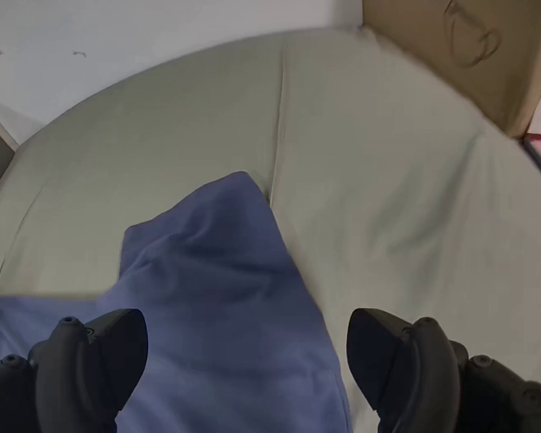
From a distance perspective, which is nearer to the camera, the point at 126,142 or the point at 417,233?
the point at 417,233

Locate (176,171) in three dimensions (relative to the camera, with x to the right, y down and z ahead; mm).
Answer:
(-118, -57, 276)

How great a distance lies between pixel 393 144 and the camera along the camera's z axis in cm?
24.9

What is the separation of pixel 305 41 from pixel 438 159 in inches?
17.87

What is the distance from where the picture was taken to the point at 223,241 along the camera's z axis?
0.656ft

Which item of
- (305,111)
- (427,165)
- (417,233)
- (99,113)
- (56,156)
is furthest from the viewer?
(99,113)

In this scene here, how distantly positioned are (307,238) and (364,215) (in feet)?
0.19

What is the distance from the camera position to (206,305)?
175mm

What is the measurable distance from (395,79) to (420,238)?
1.017 ft

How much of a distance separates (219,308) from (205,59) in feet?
1.95

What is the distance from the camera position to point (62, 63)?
18.45 inches

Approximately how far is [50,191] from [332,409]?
21.23 inches

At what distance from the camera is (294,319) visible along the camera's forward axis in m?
0.16

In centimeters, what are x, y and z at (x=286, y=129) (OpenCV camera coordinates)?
(2.2, -11.0, 28.7)

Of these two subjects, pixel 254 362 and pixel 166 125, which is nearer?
pixel 254 362

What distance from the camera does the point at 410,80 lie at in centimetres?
32.9

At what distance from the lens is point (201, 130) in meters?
0.32

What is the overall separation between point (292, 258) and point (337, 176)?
0.10 meters

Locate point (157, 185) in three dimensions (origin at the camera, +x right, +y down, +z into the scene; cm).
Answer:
(-13.9, -3.8, 26.8)

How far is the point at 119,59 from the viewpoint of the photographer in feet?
1.77

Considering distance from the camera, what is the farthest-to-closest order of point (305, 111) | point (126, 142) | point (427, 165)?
point (126, 142)
point (305, 111)
point (427, 165)

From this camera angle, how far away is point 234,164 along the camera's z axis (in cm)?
26.5
